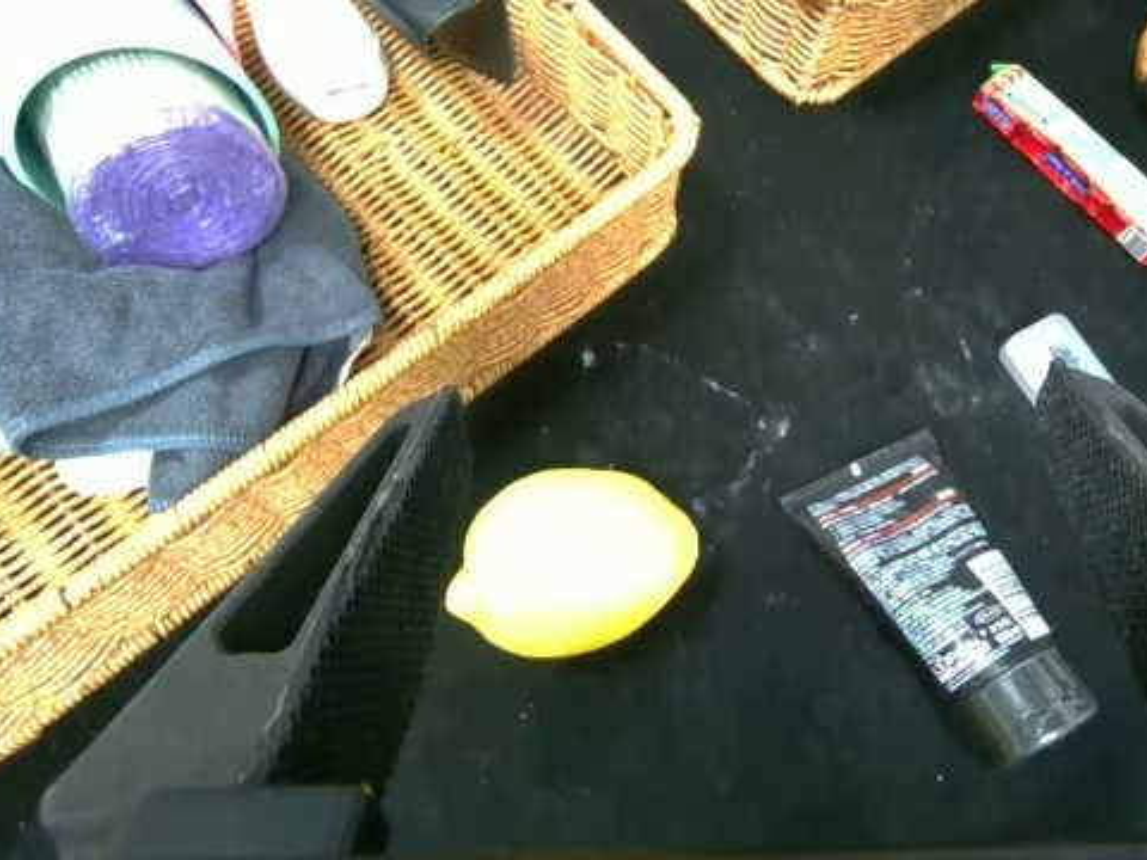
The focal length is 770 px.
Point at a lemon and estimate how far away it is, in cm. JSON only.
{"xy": [572, 560], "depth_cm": 25.7}
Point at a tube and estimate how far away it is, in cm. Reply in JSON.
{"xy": [945, 593], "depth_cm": 29.2}
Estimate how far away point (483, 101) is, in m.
0.370
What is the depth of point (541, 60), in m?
0.356
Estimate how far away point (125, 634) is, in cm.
26.0
